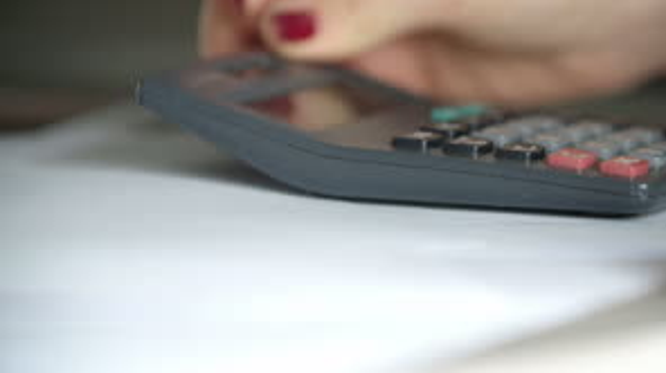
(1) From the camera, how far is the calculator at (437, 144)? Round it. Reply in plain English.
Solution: It's 0.36 meters away.
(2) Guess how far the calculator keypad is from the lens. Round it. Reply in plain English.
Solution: 0.36 meters, roughly.
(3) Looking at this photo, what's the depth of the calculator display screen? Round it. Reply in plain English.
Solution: Close to 0.40 meters.
